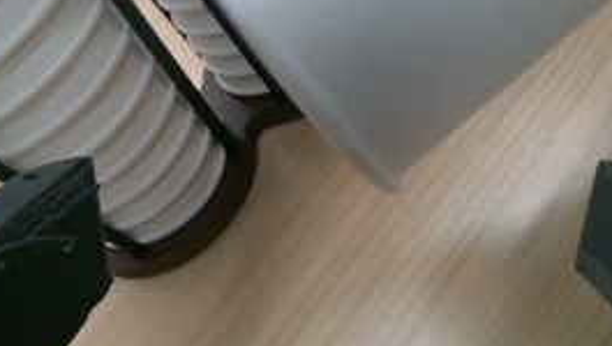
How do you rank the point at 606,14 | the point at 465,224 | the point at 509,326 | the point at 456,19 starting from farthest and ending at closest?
the point at 606,14 > the point at 465,224 > the point at 509,326 > the point at 456,19

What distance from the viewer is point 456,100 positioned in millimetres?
89

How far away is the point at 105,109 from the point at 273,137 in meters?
0.093

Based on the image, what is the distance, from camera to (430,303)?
0.175 metres

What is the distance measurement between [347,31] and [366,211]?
13.8 cm

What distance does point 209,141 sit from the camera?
0.757 ft

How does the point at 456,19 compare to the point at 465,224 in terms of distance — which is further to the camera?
the point at 465,224

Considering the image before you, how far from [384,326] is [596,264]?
0.100m

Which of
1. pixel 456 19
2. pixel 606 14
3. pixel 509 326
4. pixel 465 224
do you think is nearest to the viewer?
pixel 456 19

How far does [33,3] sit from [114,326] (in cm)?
14.4

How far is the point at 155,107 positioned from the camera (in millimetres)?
203

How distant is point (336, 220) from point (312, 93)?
13.5 centimetres

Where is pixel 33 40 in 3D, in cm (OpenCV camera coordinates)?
(-8.8, -4.3, 16.2)

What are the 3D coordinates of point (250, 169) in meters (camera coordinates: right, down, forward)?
(-0.027, -0.002, 0.244)

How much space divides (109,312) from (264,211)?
0.290ft

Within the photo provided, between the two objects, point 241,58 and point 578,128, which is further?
point 241,58

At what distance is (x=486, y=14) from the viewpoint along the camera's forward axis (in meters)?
0.080

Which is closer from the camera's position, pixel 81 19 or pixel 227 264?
pixel 81 19

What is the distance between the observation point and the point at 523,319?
0.159 meters

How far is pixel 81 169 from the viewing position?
87 millimetres

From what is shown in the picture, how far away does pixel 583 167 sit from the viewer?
7.10 inches

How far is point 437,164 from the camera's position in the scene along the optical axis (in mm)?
207

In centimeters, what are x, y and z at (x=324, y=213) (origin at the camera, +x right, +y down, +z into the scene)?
(0.8, 1.8, 21.7)
